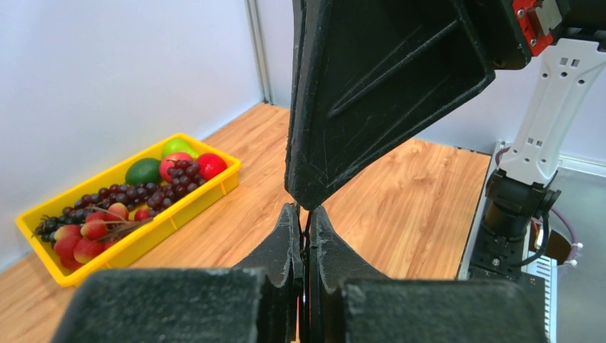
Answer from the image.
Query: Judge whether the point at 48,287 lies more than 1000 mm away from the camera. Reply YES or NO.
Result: NO.
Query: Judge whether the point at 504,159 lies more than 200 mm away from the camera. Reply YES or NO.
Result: YES.
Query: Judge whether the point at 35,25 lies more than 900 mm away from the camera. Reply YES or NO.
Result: NO.
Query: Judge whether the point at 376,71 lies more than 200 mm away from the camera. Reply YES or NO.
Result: NO.
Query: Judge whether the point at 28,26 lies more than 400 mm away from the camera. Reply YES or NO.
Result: YES.
